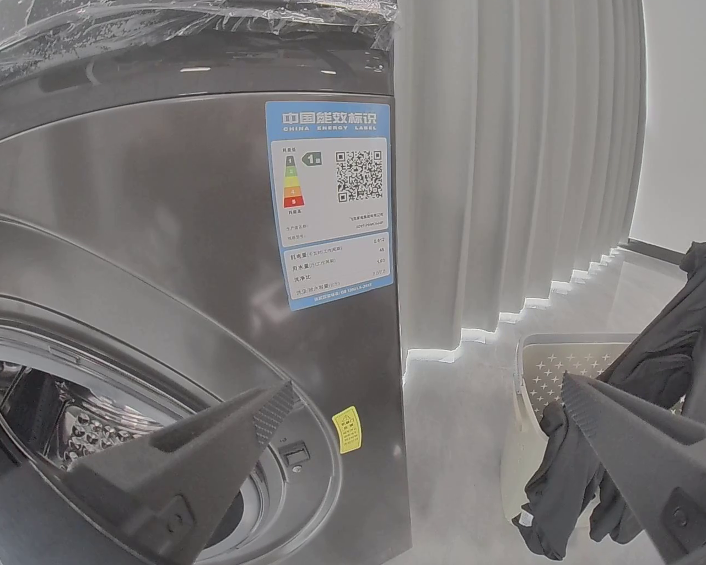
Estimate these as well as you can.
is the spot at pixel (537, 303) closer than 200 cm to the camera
Yes
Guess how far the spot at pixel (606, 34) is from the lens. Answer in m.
0.677 m
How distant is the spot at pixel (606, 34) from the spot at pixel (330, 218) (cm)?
169.8 cm
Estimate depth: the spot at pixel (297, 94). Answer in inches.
4.7 in
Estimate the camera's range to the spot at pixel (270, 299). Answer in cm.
16.0 cm
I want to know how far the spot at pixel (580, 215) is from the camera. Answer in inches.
40.7 in
